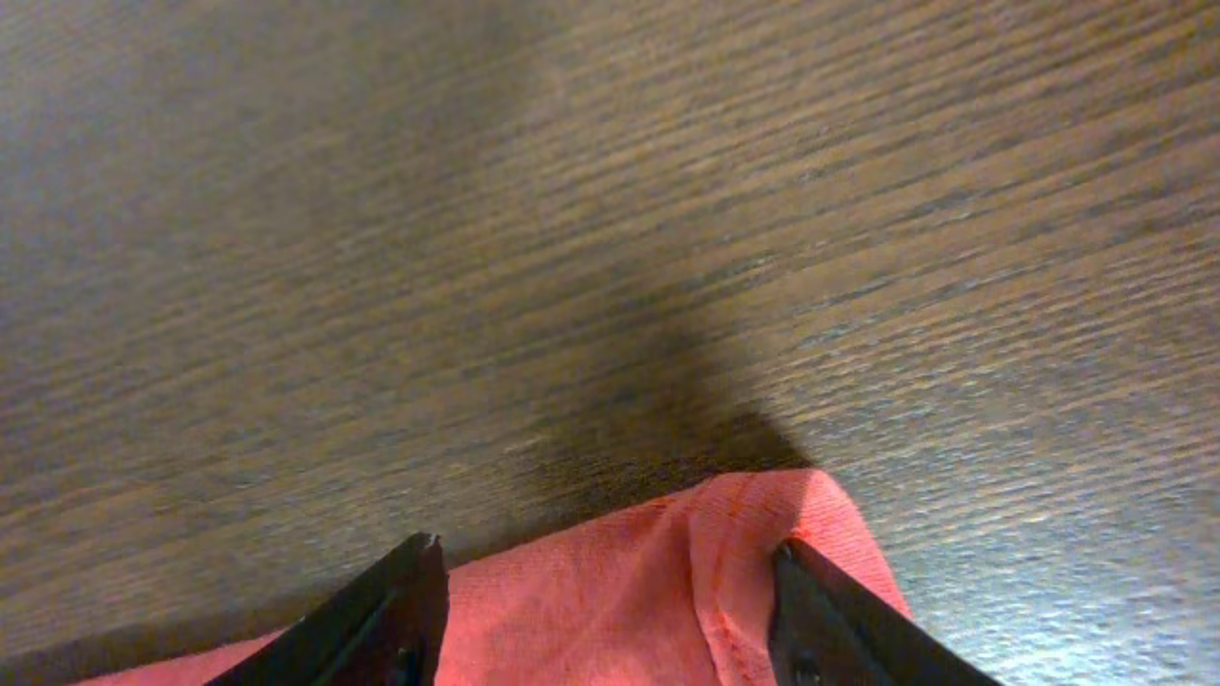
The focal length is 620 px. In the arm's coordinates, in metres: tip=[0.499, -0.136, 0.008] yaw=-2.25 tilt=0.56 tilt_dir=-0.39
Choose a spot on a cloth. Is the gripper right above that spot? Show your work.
Cloth: pixel (630, 601)
Spot straight below the gripper: (616, 548)
Error right in the picture ≈ 0.002 m
Error up in the picture ≈ -0.009 m
Picture right, in the arm's axes = (cos(yaw), sin(yaw)) = (cos(-2.25), sin(-2.25)) = (-0.628, -0.778)
Picture up, in the arm's axes = (-sin(yaw), cos(yaw)) = (0.778, -0.628)
Move = error right · picture right + error up · picture up = 0.002 · (-0.628, -0.778) + (-0.009) · (0.778, -0.628) = (-0.008, 0.004) m
Target = tip + move = (0.499, -0.136) + (-0.008, 0.004) = (0.491, -0.132) m
Distance to move = √((-0.008)² + 0.004²) = 0.009 m
Lined up (within 0.02 m)? 0.009 < 0.02, so yes
